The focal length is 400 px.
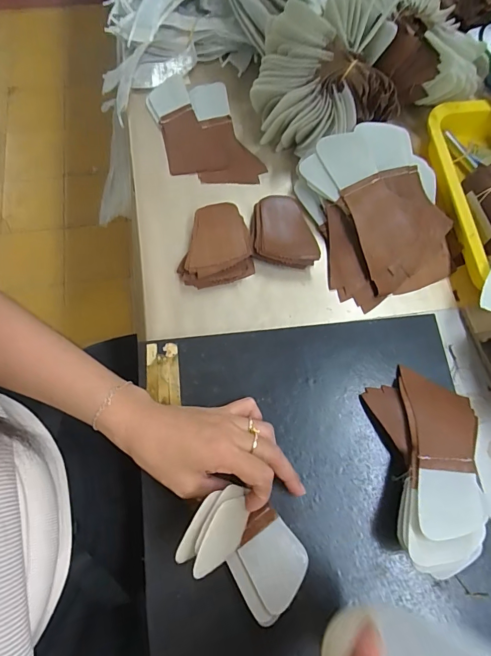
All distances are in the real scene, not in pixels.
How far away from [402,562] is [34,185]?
1.49 metres

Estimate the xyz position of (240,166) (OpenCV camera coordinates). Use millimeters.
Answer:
(-6, -196, 484)

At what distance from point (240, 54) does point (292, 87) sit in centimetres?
13.4

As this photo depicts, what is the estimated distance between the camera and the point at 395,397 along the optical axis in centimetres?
37.5

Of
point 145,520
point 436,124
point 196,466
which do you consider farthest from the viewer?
point 436,124

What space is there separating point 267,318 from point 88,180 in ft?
3.63

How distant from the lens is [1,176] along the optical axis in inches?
52.34

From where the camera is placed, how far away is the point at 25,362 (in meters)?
0.32

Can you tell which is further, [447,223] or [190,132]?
[190,132]

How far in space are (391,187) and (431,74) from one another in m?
0.14

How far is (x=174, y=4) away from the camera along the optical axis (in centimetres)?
50.9

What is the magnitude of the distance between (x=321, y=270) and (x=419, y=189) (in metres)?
0.14

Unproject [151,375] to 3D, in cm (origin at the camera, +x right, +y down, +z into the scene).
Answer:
(-9.1, 4.6, 38.3)

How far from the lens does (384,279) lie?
17.18 inches

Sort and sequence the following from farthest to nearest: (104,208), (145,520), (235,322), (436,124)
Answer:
1. (104,208)
2. (436,124)
3. (235,322)
4. (145,520)

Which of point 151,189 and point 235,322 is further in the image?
point 151,189

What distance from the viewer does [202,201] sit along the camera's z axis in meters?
0.46

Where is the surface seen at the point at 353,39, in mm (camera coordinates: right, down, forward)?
(125, -336, 462)

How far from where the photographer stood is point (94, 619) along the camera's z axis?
38.3 cm

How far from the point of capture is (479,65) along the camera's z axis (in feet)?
1.67

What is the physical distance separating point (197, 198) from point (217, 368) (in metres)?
0.21

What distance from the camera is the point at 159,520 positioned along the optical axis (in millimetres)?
352

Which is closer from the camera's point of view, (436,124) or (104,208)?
(436,124)
